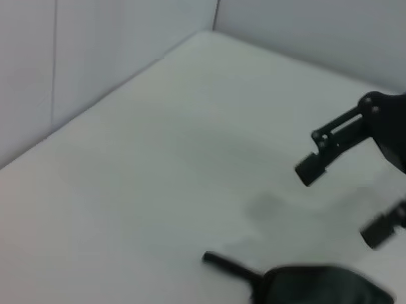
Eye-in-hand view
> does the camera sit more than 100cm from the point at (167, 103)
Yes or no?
no
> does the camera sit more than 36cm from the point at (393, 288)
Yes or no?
yes
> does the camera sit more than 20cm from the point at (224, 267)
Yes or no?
yes
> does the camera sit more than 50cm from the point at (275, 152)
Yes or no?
yes
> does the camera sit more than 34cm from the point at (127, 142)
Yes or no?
yes
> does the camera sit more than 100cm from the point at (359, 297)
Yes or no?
no
